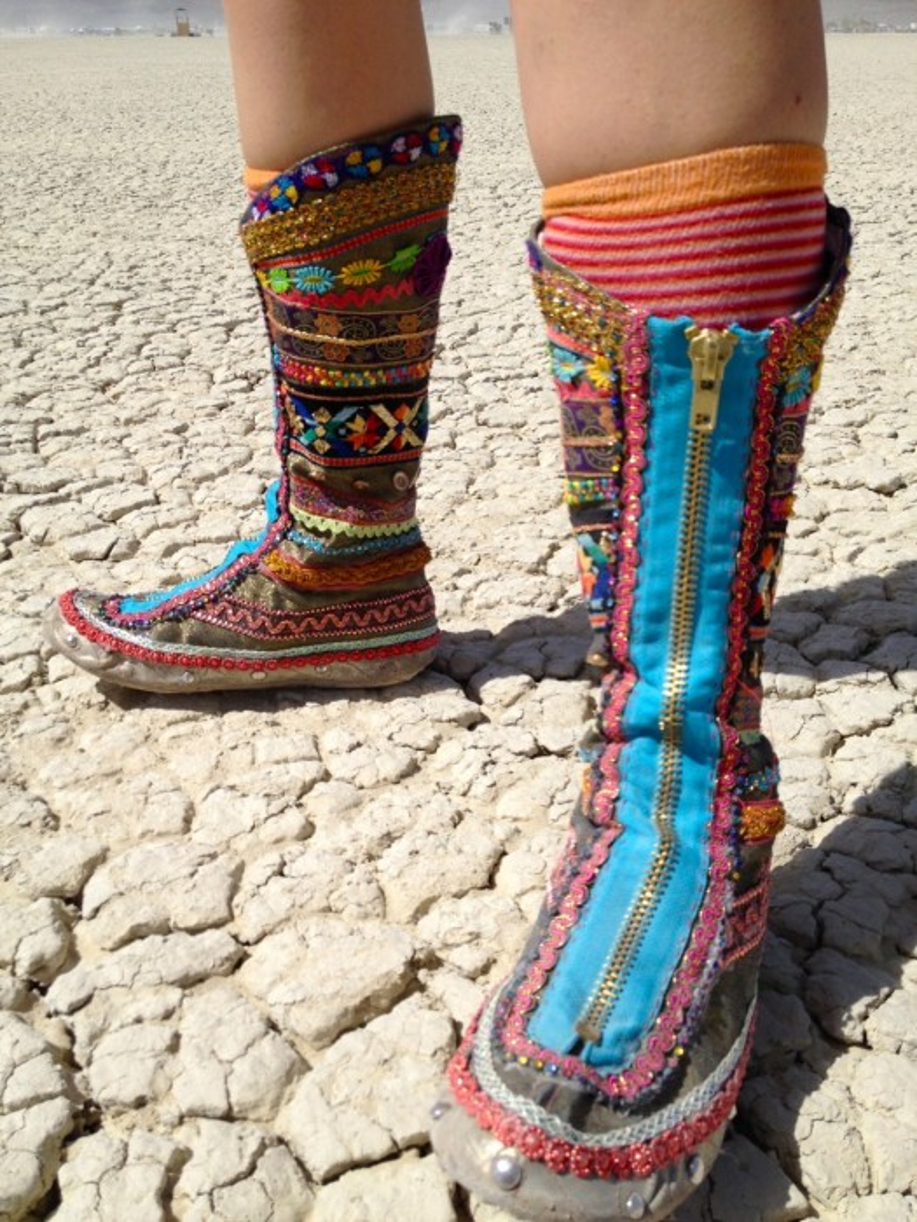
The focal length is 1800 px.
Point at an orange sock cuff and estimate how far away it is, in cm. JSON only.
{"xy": [692, 184], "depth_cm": 62.2}
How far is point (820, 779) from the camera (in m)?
0.863
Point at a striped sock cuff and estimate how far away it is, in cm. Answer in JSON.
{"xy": [701, 236], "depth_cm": 62.7}
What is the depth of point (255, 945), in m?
0.767
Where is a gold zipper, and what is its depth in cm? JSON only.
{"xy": [676, 672], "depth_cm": 68.0}
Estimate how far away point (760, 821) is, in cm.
69.5
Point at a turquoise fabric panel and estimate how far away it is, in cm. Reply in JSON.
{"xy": [650, 707], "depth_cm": 68.7}
